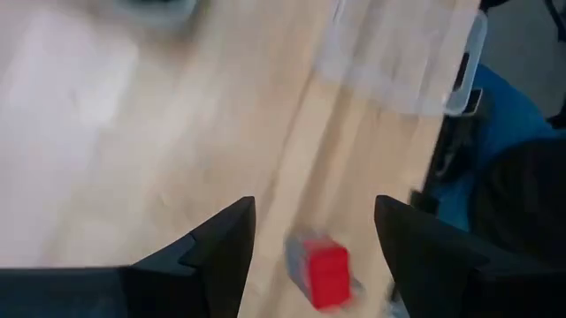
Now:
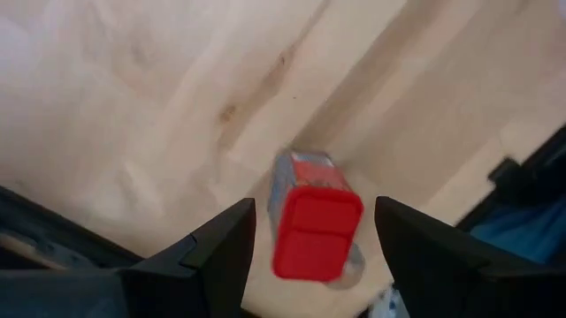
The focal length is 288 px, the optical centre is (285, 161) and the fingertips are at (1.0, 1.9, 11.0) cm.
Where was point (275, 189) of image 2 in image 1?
[291, 264]
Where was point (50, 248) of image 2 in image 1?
out of view
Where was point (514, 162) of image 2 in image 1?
[416, 192]
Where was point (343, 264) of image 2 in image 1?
[349, 287]
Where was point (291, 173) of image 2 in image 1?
[301, 249]
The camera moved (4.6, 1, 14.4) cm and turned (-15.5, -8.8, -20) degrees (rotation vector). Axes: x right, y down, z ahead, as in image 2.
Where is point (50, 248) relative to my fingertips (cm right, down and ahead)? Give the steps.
Same point in image 1: out of view, so can't triangulate
Estimated depth ≈ 22.3 cm
Right of the camera ≈ -18.5 cm
Down from the camera ≈ 6.8 cm
Offset = (right, down, depth) − fingertips = (-18.5, 6.8, 22.3) − (1.0, 1.9, 11.0) = (-19.5, 4.9, 11.3) cm
Between the fingers? no
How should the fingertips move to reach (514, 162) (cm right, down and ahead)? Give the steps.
Same point in image 1: (416, 192)
Lens distortion: small
With the camera's turn undone = (416, 192) rotated by (15.5, 8.8, 20) degrees = (464, 169)
Shift in x = 464 − 514 = -50 px
Pixels from centre = 464 − 285 = 179 px
Depth = (focal length × move right − pixels from centre × move ahead) ÷ shift = (288 × 4.6 − 179 × 14.4) ÷ (-50) = (1324.8 − 2577.6) ÷ (-50) = -1252.8 ÷ (-50) = 25.1 cm
Right of the camera ≈ 20.3 cm
Down from the camera ≈ 0.1 cm
Offset = (right, down, depth) − fingertips = (20.3, 0.1, 25.1) − (1.0, 1.9, 11.0) = (19.3, -1.8, 14.1) cm
Between the fingers? no
